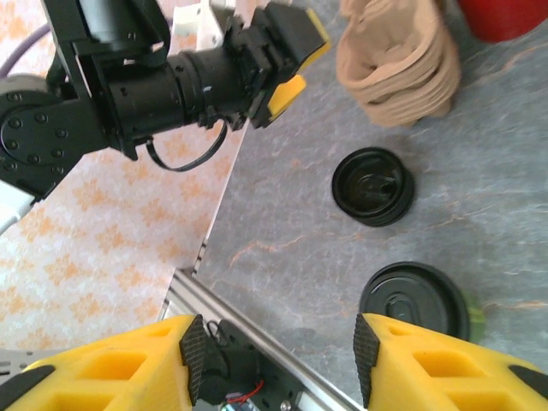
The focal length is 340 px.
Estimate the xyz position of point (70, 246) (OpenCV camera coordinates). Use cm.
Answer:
(-37.6, 7.9, 60.3)

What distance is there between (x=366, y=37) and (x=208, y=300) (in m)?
0.511

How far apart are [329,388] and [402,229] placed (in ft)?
0.721

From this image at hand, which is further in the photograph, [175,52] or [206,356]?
[175,52]

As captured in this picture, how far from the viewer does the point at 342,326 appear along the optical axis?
428 mm

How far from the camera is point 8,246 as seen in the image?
54.4cm

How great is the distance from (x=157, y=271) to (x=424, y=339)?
2.368 ft

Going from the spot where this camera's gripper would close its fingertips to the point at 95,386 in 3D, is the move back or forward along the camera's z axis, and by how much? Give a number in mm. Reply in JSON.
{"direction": "back", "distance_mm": 34}

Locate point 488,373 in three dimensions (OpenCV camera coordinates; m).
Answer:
(0.039, 0.032, 0.061)

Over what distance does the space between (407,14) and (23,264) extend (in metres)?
0.679

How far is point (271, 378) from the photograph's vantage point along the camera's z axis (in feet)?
1.549

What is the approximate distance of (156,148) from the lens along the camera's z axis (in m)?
0.668

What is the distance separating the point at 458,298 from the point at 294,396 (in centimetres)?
28.9

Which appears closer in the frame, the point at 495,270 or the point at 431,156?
the point at 495,270

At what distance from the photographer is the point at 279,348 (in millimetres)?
492

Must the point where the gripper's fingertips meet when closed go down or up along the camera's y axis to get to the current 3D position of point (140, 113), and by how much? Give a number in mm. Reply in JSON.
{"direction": "up", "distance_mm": 100}

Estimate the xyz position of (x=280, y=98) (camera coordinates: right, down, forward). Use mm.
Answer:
(3, -108, 346)

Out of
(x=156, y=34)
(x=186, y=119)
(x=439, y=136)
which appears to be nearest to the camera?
(x=156, y=34)

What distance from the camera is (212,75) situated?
10.39 inches

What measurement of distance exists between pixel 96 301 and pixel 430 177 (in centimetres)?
63.7

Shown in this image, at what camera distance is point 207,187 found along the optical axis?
0.761 metres

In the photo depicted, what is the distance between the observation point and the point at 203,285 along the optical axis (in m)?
0.665

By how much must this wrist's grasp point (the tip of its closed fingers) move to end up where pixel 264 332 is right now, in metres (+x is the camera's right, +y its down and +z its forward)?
(-0.021, 0.168, 0.428)

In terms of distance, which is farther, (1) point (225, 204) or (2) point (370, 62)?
(1) point (225, 204)

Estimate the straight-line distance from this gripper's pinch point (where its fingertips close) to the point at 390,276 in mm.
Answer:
207

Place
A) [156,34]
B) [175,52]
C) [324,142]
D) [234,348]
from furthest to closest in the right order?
[175,52], [324,142], [234,348], [156,34]

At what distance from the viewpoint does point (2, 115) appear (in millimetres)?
194
